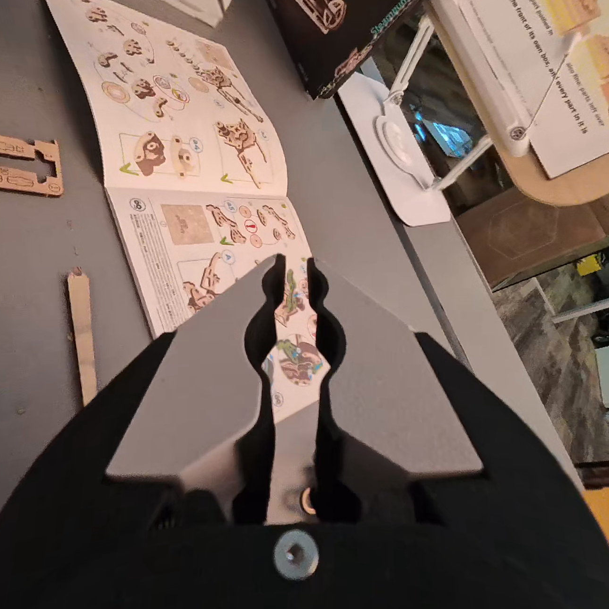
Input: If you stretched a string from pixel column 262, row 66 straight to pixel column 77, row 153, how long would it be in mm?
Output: 226 mm.
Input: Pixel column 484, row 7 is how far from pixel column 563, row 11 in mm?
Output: 63 mm.
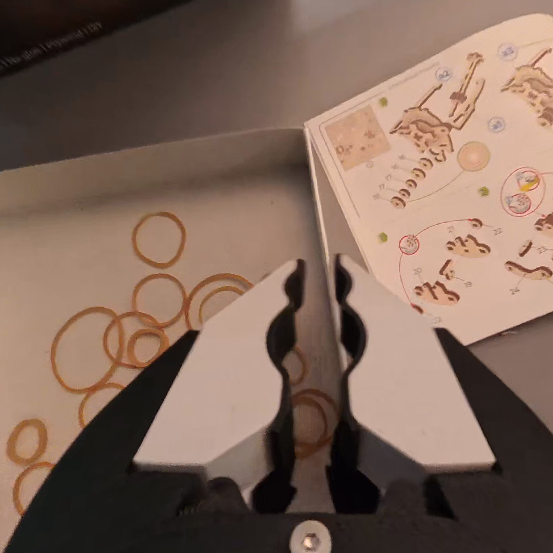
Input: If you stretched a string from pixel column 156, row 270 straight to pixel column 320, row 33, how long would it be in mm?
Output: 160 mm.
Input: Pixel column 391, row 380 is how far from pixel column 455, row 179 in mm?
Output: 133 mm.
